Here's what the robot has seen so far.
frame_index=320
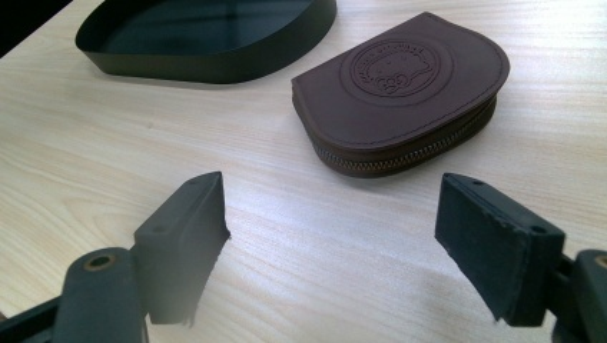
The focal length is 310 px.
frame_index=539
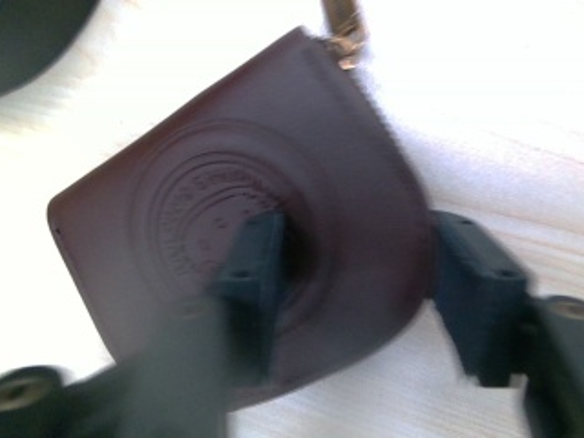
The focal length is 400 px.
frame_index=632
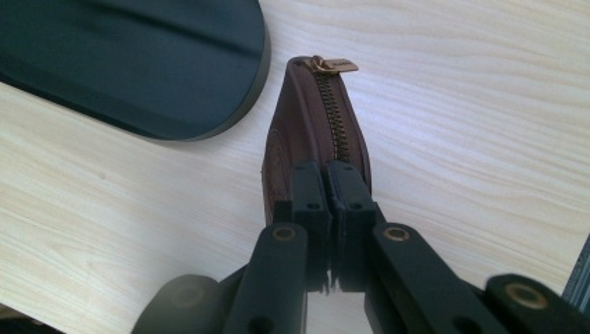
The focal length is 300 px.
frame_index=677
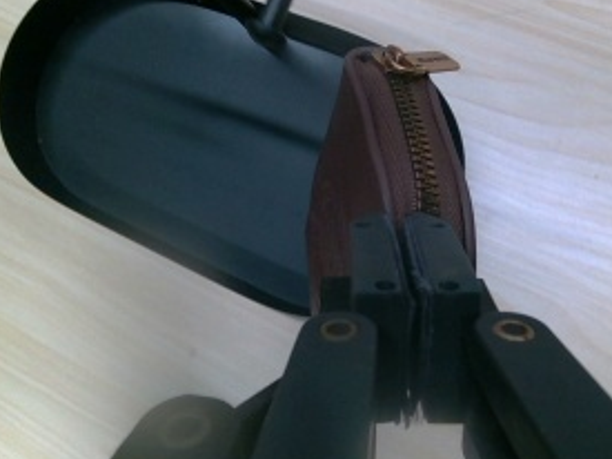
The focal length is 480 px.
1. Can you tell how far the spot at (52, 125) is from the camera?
339 millimeters.
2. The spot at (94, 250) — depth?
323 millimeters.
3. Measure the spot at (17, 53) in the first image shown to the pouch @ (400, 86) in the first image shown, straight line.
558 millimeters.
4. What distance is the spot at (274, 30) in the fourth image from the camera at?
292 millimeters.
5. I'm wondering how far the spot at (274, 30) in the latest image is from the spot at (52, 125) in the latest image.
166 millimeters.
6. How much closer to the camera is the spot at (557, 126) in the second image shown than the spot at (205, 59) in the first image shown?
123 millimeters.
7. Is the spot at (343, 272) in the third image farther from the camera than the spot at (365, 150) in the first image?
No.
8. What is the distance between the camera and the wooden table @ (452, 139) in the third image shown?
240 millimeters.
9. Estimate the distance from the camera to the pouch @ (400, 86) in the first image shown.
160 millimeters.
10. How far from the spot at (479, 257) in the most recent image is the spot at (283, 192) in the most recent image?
118 millimeters.
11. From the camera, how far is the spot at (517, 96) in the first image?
168 millimeters.
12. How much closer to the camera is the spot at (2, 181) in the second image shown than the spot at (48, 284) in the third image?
125 millimeters.
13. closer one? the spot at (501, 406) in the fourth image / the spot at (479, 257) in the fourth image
The spot at (501, 406) in the fourth image.
